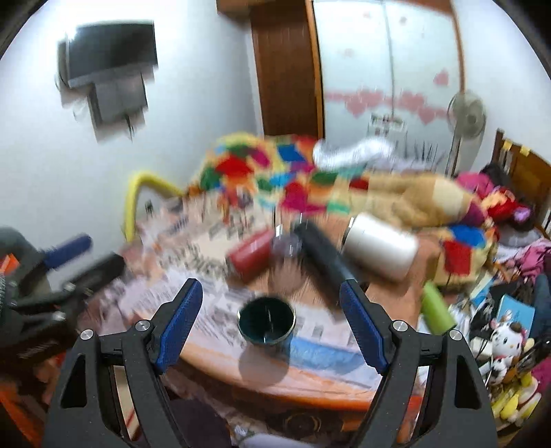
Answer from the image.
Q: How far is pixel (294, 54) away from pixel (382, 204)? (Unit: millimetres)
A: 2543 millimetres
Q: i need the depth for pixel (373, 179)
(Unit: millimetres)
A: 750 millimetres
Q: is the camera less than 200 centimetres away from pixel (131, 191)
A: yes
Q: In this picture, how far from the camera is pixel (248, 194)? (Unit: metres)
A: 0.719 metres
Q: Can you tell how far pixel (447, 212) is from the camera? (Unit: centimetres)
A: 52.4 centimetres
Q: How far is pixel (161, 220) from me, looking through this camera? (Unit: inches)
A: 30.5 inches
